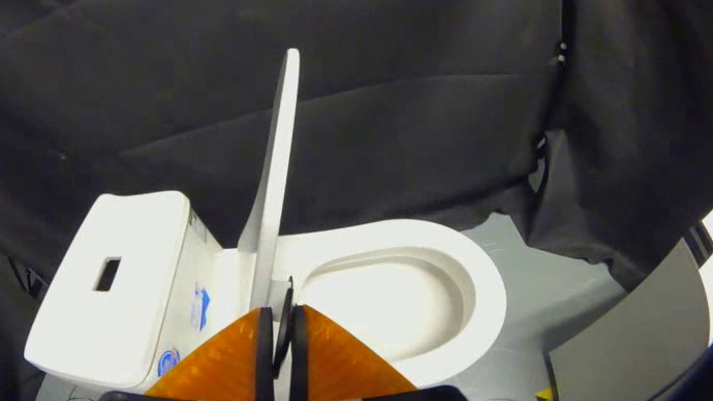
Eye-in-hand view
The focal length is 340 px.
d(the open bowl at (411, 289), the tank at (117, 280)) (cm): 51.7
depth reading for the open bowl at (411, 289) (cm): 64.6
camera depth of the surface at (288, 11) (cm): 54.6
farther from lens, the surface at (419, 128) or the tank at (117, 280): surface at (419, 128)
